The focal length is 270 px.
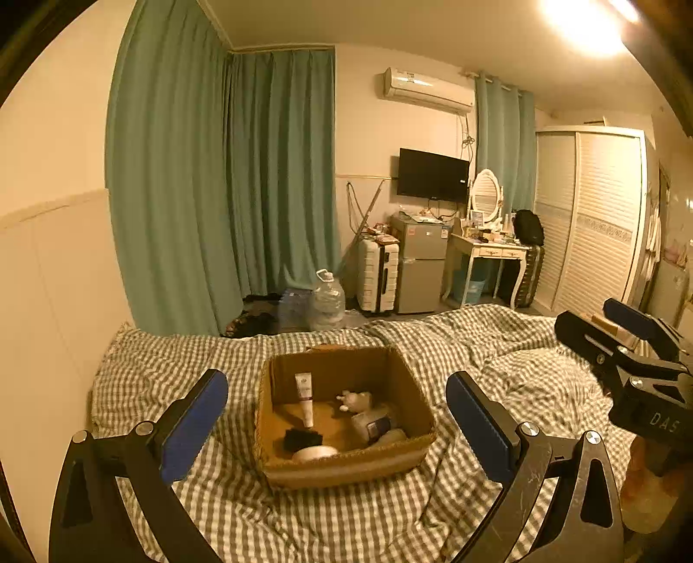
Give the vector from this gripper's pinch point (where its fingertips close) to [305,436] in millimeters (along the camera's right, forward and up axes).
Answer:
(-57, 318, -228)

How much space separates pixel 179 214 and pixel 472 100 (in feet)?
8.478

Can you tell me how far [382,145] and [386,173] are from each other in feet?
0.877

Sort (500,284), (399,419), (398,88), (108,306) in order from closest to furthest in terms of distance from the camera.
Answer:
(399,419) < (108,306) < (398,88) < (500,284)

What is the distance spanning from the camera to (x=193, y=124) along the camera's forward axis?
3.894 feet

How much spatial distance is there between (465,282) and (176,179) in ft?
7.663

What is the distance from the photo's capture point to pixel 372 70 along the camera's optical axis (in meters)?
1.751

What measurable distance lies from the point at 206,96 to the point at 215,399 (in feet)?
6.554

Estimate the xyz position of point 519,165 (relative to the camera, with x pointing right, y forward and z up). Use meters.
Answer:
(1.951, 2.088, 1.398)

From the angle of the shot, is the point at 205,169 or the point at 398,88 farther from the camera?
the point at 398,88

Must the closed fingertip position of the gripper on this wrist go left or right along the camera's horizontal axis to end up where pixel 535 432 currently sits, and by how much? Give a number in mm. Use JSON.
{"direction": "right", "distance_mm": 65}

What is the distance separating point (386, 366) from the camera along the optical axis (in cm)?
55.0

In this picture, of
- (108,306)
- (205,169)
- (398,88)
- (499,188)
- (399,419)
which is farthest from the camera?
(499,188)

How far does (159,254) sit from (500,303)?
2.928 m

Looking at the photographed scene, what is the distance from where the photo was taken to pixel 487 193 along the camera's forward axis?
2.198 metres

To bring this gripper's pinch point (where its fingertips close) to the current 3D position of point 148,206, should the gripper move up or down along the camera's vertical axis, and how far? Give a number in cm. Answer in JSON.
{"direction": "up", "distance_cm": 42.7}

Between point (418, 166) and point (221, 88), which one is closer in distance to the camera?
point (221, 88)

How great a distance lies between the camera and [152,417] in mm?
393

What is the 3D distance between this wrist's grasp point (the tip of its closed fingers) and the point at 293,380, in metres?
0.434

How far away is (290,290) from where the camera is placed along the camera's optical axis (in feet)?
7.272

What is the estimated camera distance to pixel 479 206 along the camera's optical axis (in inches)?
88.40

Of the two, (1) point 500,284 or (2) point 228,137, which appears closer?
(2) point 228,137

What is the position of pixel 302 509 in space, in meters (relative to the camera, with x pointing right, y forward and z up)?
(-0.057, 0.344, -0.362)

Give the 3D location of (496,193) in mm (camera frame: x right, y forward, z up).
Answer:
(1611, 2187, 1037)

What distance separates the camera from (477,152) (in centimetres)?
208.4

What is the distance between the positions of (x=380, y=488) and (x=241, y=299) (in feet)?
7.033

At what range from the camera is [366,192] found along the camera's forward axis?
221.3 cm
